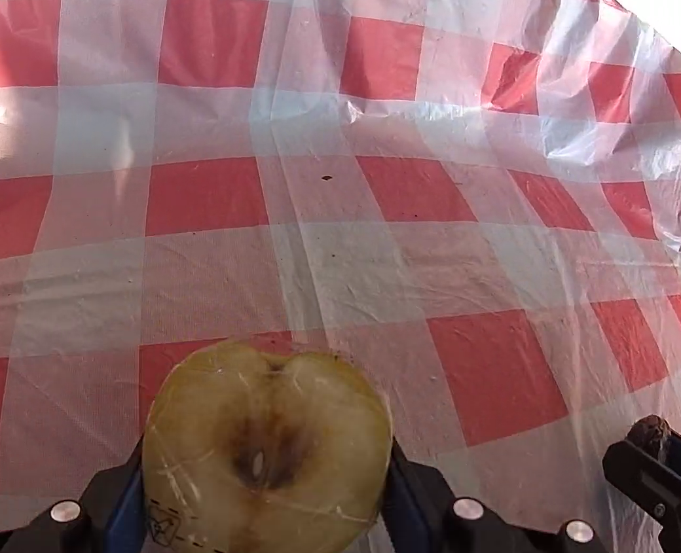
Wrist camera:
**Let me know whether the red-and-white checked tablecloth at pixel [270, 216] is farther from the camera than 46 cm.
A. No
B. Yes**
A

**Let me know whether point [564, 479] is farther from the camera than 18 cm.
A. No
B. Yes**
A

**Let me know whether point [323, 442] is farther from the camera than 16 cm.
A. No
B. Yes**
A

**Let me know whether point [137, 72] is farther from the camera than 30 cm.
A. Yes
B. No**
B

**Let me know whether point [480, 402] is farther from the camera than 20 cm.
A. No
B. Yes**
A

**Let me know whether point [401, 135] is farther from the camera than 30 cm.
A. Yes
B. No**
B

